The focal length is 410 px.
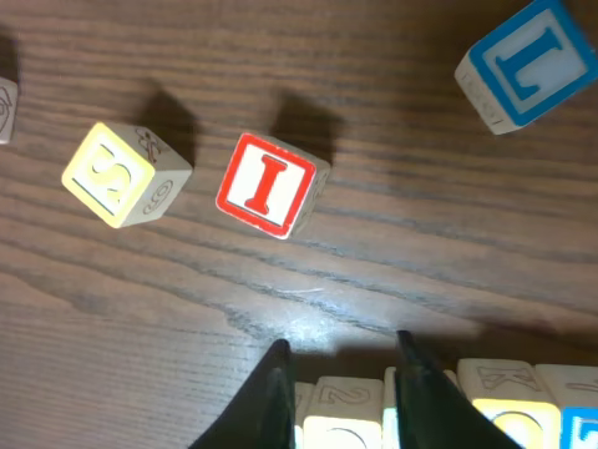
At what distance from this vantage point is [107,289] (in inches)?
7.95

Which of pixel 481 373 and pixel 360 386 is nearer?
pixel 481 373

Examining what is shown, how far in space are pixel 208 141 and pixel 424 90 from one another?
0.304 feet

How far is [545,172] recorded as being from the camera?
148 millimetres

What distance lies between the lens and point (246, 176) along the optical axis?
0.476 ft

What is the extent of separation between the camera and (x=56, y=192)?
201mm

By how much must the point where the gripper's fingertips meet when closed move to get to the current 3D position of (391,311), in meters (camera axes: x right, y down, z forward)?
(0.032, 0.003, 0.076)

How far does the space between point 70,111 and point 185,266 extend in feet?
0.29

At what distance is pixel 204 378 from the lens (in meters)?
0.20

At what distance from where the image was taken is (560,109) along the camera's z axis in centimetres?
14.4

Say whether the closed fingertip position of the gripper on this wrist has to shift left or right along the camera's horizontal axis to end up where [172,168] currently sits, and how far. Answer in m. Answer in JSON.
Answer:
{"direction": "left", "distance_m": 0.058}

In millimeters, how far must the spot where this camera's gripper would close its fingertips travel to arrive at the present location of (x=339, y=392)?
86

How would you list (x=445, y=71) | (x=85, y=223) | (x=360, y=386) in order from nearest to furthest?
(x=445, y=71), (x=360, y=386), (x=85, y=223)

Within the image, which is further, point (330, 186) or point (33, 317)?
point (33, 317)

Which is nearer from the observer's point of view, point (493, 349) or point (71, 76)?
point (493, 349)

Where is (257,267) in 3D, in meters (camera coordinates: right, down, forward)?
(-0.018, 0.019, 0.182)

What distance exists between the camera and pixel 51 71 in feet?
0.63

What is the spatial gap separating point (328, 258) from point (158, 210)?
0.08 meters

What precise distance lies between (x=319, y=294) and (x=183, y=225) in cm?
6.9

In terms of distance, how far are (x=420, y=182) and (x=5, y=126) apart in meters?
0.19

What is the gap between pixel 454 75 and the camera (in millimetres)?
151

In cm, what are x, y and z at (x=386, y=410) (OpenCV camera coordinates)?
(3.4, 7.2, 15.4)

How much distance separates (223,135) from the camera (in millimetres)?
177

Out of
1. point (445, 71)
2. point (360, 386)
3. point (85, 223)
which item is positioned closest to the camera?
point (445, 71)

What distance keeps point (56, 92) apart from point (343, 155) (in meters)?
0.14

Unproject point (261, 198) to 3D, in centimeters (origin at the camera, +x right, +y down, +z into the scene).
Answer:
(-1.3, -0.9, 14.5)

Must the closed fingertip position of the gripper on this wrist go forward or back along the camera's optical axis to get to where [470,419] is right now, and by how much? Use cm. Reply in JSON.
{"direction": "back", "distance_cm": 3.8}
